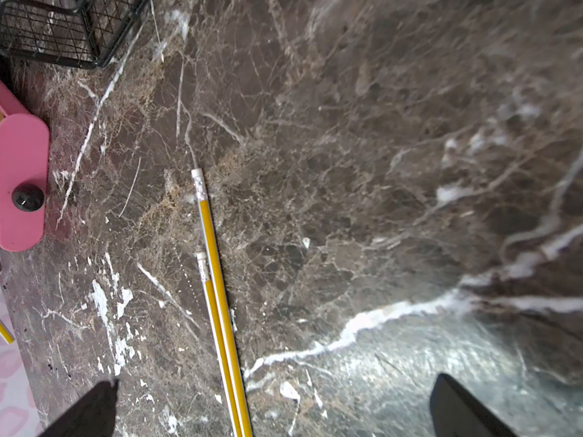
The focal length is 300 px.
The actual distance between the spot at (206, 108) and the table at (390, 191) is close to 0.119 metres.
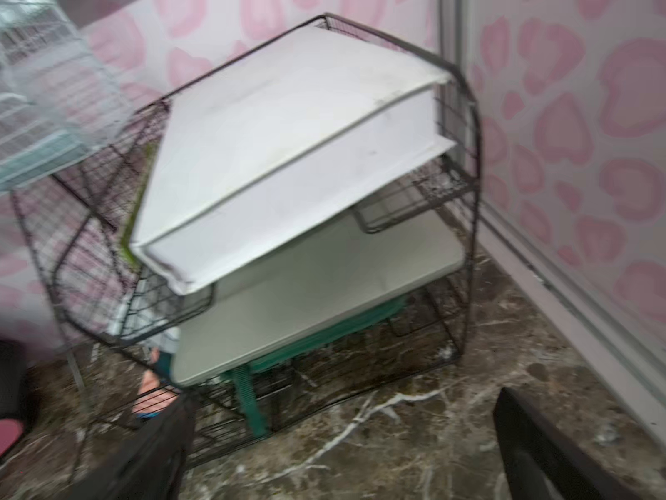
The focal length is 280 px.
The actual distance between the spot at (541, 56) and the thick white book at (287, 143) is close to 0.316 metres.
